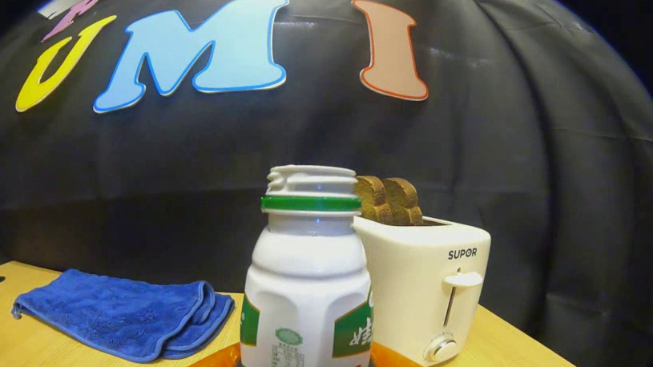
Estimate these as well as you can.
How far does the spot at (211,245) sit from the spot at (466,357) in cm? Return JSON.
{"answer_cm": 41.8}
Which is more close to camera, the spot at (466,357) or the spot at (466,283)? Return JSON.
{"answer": "spot at (466,283)"}
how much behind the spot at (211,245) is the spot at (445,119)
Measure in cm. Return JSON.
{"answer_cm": 11.3}
